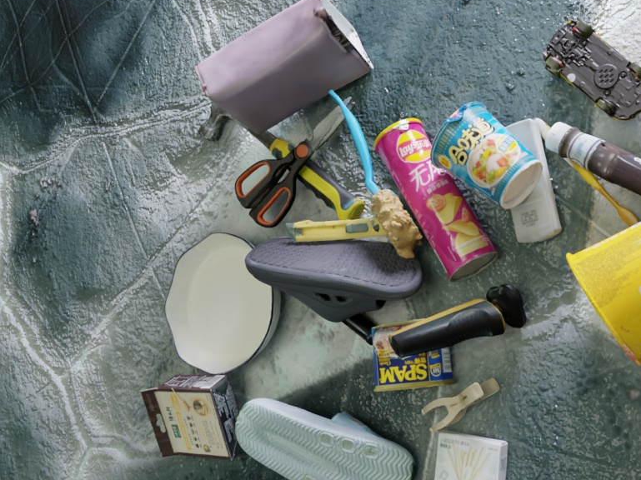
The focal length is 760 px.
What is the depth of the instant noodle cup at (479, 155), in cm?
91.2
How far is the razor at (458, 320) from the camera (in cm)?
92.0
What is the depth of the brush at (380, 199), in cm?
99.7
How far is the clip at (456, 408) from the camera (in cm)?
93.9
